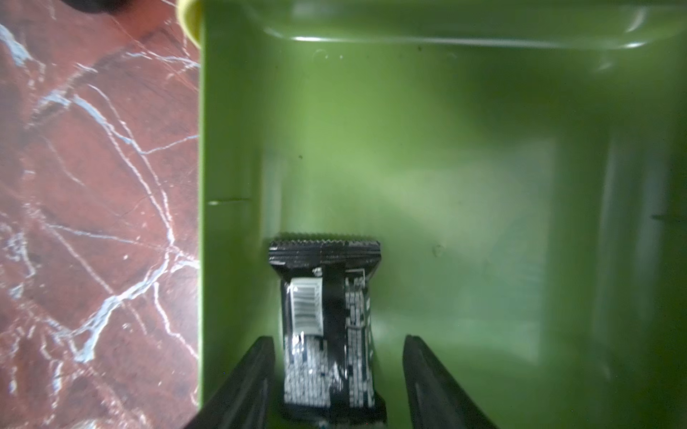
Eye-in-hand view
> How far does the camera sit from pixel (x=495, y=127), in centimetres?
Pixel (x=495, y=127) sits about 12.0 centimetres away.
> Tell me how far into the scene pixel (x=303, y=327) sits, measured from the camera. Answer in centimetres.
Its depth is about 11.3 centimetres.
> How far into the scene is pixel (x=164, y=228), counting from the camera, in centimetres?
Approximately 13.5 centimetres.
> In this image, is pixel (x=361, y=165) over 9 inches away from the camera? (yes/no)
no
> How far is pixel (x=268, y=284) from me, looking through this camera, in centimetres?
Depth: 11.8 centimetres.
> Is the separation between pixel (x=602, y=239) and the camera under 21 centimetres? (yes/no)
yes
